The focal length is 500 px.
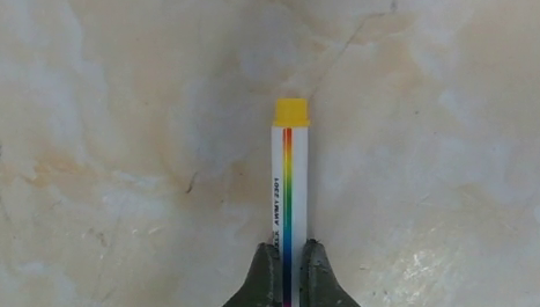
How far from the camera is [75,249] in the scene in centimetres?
15.1

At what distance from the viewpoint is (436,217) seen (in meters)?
0.15

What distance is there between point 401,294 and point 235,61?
0.09 m

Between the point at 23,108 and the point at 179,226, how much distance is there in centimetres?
5.5

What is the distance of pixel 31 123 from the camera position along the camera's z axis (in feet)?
0.48

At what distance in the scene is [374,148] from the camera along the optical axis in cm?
14.7

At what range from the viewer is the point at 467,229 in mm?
150

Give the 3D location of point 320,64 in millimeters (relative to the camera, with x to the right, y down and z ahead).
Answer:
(15, -25, 145)

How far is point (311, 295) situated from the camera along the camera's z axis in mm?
98

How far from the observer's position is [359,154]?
14.8 centimetres

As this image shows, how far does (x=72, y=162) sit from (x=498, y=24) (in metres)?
0.13

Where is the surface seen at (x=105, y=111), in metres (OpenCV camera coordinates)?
(-0.047, -0.012, 0.146)

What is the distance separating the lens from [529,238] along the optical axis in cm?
15.1

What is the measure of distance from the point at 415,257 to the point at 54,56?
121 mm

